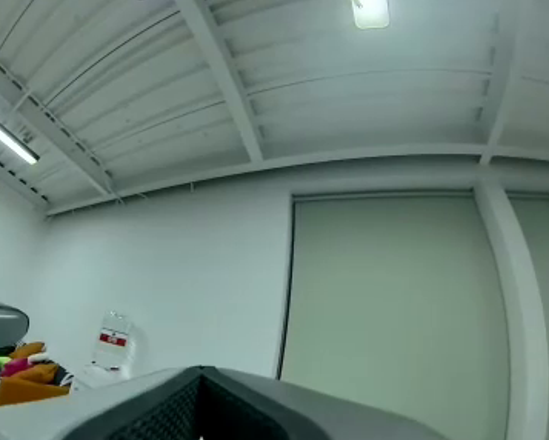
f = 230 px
Looking through the camera, the spot at pixel (71,222) is about 2.39 metres away.
In this image, the spot at pixel (229,225) is behind the spot at pixel (345,390) by roughly 0.63 metres.
In the depth comparison of the spot at pixel (265,365) and the spot at pixel (129,262), the closer one is the spot at pixel (265,365).
Between the spot at pixel (314,374) and the spot at pixel (317,123), the more distant from the lens is the spot at pixel (317,123).
As the crow flies, the spot at pixel (317,123) to the spot at pixel (229,225) is 1.07 metres.
The distance separating the spot at pixel (314,374) and the spot at pixel (345,390) is roughly 0.20 metres.
